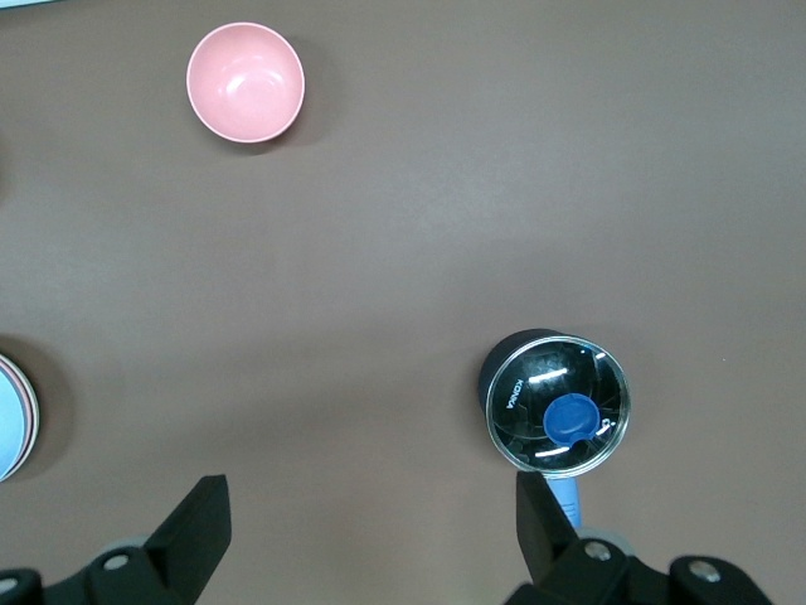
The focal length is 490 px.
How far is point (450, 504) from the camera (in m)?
0.667
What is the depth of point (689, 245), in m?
0.640
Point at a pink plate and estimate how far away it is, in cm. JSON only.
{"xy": [244, 69], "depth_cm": 60.0}
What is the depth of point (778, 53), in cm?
61.6
